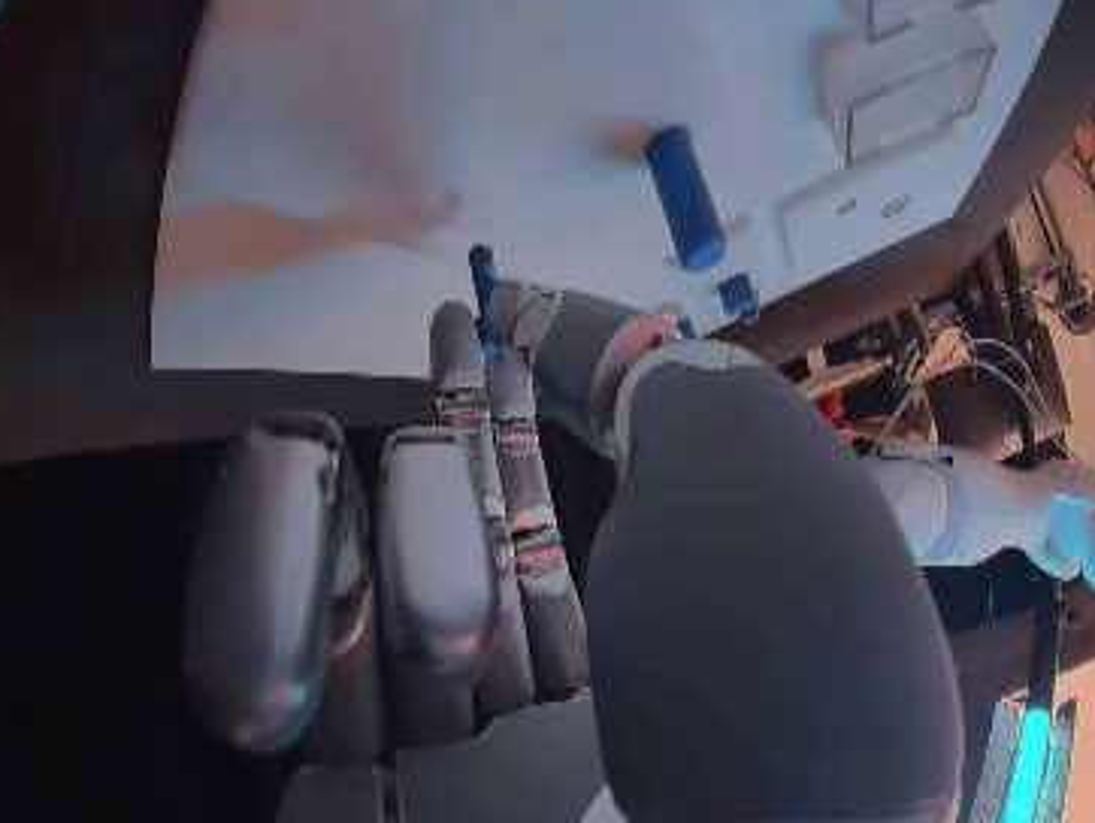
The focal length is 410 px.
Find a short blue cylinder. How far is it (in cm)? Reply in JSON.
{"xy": [673, 158], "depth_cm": 12.2}
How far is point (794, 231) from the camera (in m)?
0.225
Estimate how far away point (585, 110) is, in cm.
11.5
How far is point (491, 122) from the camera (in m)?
0.107
